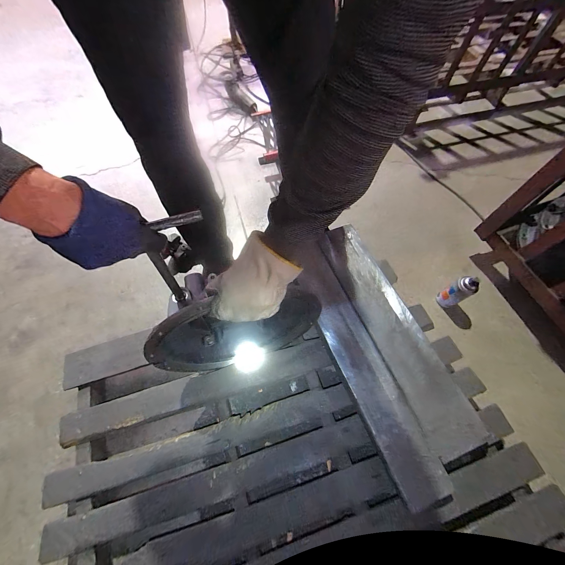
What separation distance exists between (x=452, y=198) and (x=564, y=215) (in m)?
0.397

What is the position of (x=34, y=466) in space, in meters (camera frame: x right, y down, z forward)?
(-0.649, 0.482, 0.660)

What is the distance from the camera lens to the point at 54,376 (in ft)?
2.504

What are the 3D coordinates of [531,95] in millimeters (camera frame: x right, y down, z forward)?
(1507, -1137, 1529)

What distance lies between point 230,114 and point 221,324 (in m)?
1.189

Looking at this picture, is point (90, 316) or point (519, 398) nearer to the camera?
point (519, 398)

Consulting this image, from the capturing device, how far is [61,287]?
907 millimetres

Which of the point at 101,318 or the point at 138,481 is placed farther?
the point at 101,318

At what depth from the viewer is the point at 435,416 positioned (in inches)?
23.76

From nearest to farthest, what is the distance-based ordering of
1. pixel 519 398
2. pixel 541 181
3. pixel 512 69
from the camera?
pixel 541 181, pixel 519 398, pixel 512 69

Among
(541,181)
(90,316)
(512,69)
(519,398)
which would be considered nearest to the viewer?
(541,181)

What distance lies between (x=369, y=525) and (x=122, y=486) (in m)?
0.581

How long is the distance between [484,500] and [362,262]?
0.635 m

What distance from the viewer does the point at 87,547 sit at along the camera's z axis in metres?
0.535

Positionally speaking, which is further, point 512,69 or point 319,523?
point 512,69

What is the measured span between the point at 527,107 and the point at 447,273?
166.1cm

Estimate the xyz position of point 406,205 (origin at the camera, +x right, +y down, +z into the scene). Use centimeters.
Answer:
(52.8, -32.5, 107.0)

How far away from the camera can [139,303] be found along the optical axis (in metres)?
0.872

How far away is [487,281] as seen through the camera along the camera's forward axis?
906mm

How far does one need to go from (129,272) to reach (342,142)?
2.988ft

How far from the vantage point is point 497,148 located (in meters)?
1.209

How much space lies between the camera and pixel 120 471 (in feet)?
1.981

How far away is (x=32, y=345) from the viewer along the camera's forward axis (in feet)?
2.638
